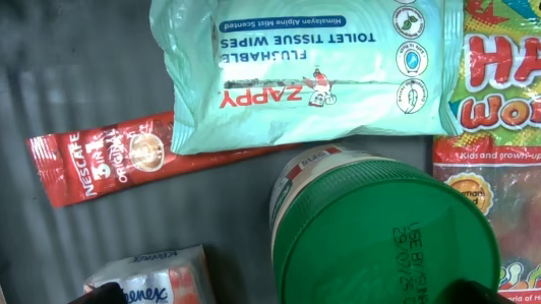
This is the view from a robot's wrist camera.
**Question:** With left and right reversed by mistake, which of the jar seen at column 383, row 265 or the red Nescafe sachet seen at column 100, row 162 would be picked as 'the one on the left'?
**Answer:** The jar

**Question:** To slide the yellow-green Haribo bag seen at column 536, row 121 toward the centre of the photo, which side of it should you push on, right or left?
**Answer:** Right

**Question:** If the image were rotated 90 degrees counterclockwise, would the red Nescafe sachet seen at column 100, row 162 be above or below the jar seen at column 383, row 265?
**Answer:** Below

**Question:** To fix the centring error on the yellow-green Haribo bag seen at column 536, row 121, should the camera be rotated left or right?
**Answer:** Right

**Question:** Does a band rising from the image's bottom edge touch the jar seen at column 383, row 265 before it touches the red Nescafe sachet seen at column 100, row 162?
**Answer:** Yes

